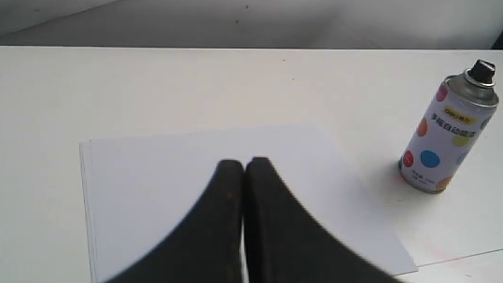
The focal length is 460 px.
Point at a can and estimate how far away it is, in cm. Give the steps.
Position in the image: (462, 107)
Endpoints: (418, 189), (487, 62)
Apparent span = sqrt((487 - 418)^2 + (189 - 62)^2) = 145 px
Real span ≈ 16.6 cm
Distance = focal length * real span / apparent span = 460 * 16.6 / 145 = 52.7 cm
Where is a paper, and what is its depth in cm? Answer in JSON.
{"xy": [143, 182], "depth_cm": 47.2}
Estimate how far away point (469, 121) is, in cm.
48.4
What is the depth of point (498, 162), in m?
0.63
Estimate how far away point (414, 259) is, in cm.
46.4
